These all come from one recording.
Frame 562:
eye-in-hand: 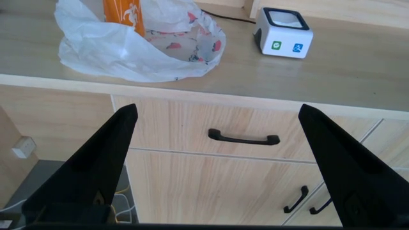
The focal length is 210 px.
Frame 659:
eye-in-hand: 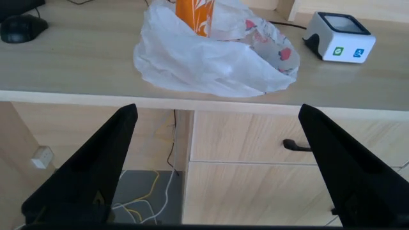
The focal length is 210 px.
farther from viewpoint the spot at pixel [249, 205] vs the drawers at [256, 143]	The spot at pixel [249, 205]
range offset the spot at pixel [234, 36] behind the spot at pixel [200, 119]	132 millimeters
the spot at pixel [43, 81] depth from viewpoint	296 millimeters
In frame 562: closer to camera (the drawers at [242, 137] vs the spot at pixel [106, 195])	The spot at pixel [106, 195]
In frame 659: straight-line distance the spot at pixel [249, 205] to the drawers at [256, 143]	250 millimeters
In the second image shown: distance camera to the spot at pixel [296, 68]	344 millimeters
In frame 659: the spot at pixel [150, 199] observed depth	1129 millimeters
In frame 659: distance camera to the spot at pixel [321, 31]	445 millimeters
